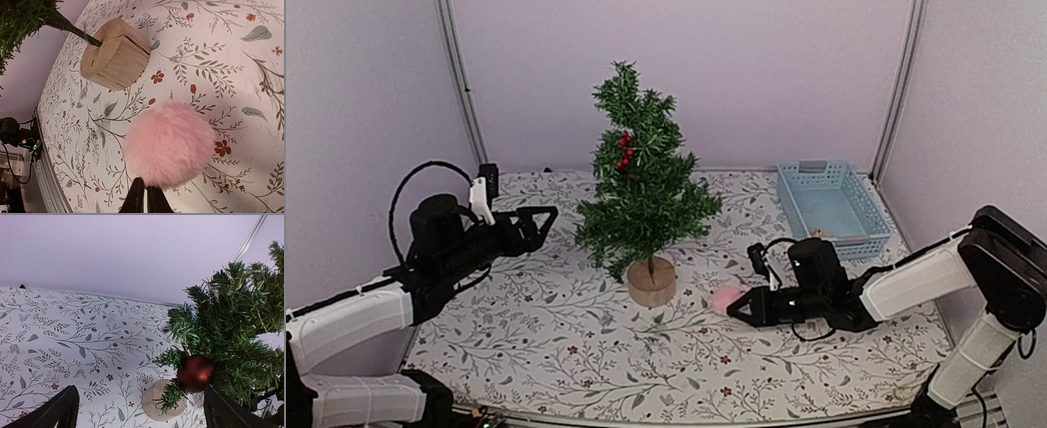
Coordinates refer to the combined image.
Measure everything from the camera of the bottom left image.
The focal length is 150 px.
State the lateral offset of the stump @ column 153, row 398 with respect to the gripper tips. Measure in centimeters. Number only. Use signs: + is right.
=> 2.5
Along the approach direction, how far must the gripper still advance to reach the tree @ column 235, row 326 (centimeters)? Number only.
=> 8.3
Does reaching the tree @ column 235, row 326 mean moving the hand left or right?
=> right
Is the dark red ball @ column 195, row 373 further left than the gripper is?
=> No
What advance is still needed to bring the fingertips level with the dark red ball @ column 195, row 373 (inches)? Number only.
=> 1.9
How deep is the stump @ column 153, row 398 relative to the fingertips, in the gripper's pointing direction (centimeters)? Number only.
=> 12.4
